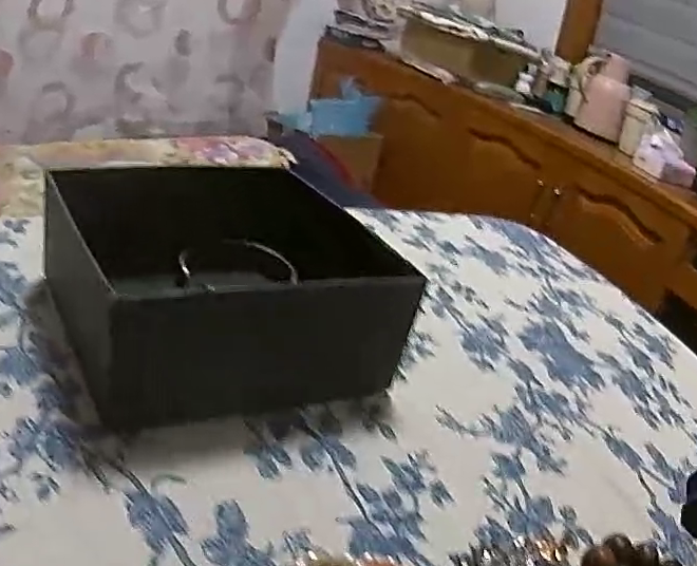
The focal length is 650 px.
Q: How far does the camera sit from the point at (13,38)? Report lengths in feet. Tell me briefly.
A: 5.7 ft.
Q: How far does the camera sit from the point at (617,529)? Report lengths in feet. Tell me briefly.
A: 0.8 ft.
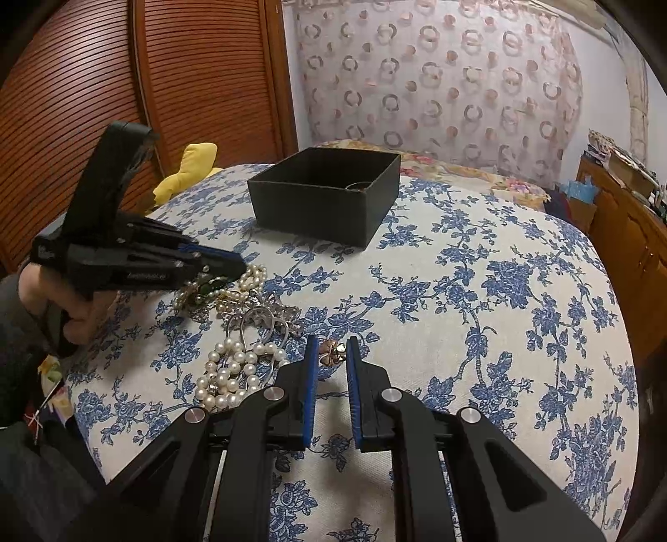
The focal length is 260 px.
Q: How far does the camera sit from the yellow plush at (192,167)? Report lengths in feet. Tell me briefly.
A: 1.9 ft.
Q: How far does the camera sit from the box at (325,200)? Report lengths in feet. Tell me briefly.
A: 0.7 ft.
